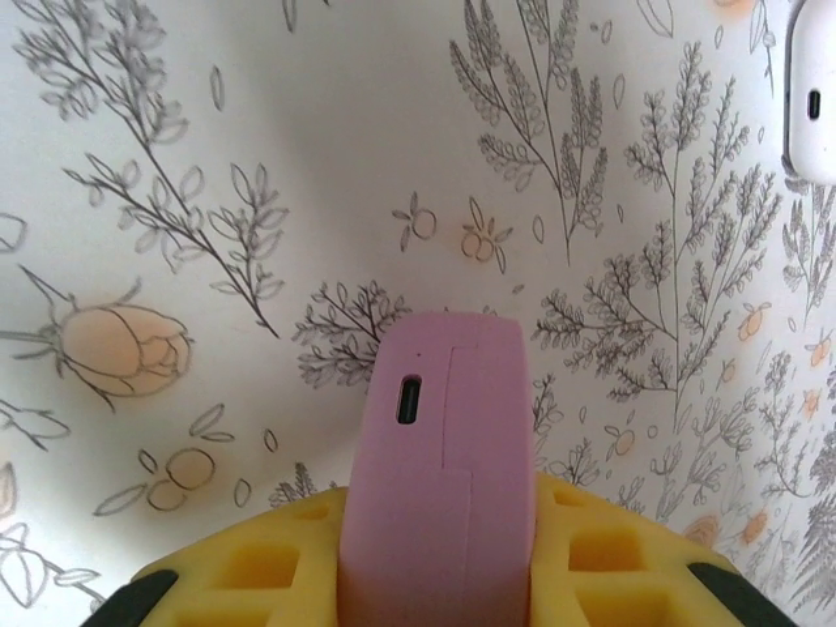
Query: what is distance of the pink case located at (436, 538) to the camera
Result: 0.06 meters.
